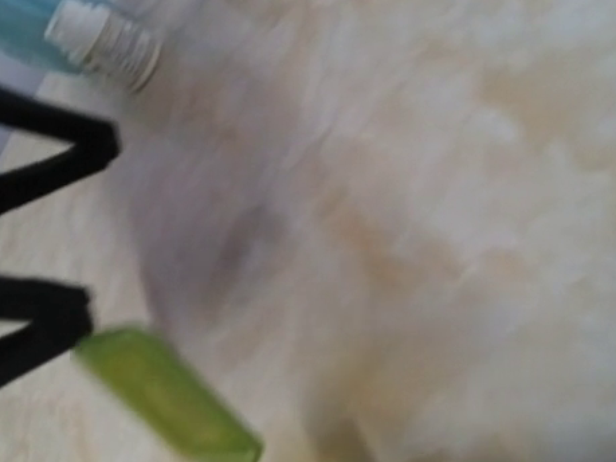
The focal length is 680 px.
**What is the longest measurement of the white bottle near x=109, y=44? Reply in plain English.**
The maximum extent of the white bottle near x=109, y=44 is roughly 6.0 centimeters.

**Give the depth of the white bottle near x=109, y=44 relative to the camera. Reply in plain English.**
The distance between the lens and the white bottle near x=109, y=44 is 33.5 centimeters.

